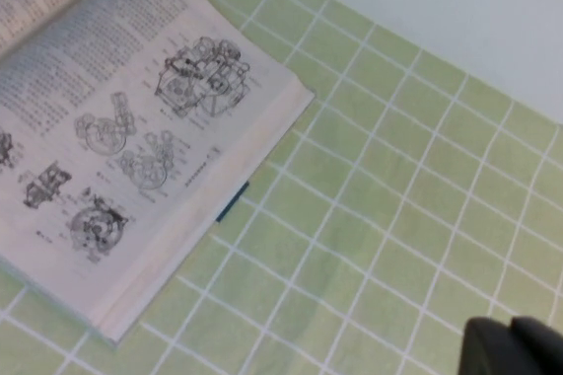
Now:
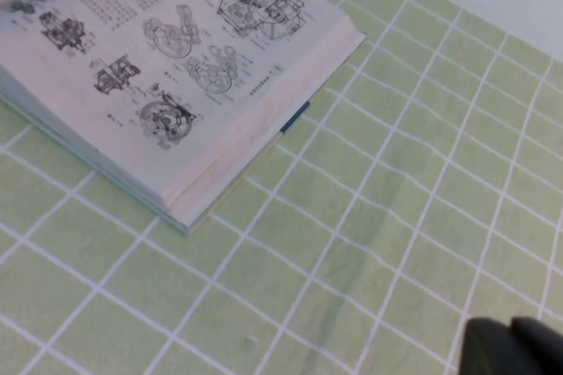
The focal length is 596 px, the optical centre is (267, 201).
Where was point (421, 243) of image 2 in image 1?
[350, 332]
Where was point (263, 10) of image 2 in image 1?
[205, 81]
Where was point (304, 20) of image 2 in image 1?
[248, 87]
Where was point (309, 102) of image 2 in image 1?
[248, 181]
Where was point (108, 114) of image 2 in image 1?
[37, 232]
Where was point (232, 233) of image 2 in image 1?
[161, 341]
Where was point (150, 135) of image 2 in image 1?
[80, 248]
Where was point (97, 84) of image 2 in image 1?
[25, 199]
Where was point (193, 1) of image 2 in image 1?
[129, 85]
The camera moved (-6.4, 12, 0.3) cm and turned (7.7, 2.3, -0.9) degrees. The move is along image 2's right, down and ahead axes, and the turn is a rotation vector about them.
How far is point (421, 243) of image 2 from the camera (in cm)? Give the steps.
Same point in image 1: (350, 332)
Lens distortion: small
With the camera's turn undone = (350, 332) rotated by (-7.7, -2.3, 0.9) degrees = (326, 419)
Disparity in y = 419 − 243 = 176 px
Pixels from centre = 419 − 201 = 218 px
Depth = (focal length × move down − pixels from centre × move ahead) ÷ disparity = (596 × 12 − 218 × 0.3) ÷ 176 = (7152 − 65.4) ÷ 176 = 7086.6 ÷ 176 = 40.3 cm
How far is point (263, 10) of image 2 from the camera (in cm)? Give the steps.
Same point in image 1: (205, 81)
Lens distortion: small
With the camera's turn undone = (205, 81) rotated by (-7.7, -2.3, 0.9) degrees = (183, 161)
Disparity in y = 161 − 10 = 151 px
Pixels from centre = 161 − 201 = -40 px
Depth = (focal length × move down − pixels from centre × move ahead) ÷ disparity = (596 × 12 − (-40) × 0.3) ÷ 151 = (7152 − (-12)) ÷ 151 = 7164 ÷ 151 = 47.4 cm
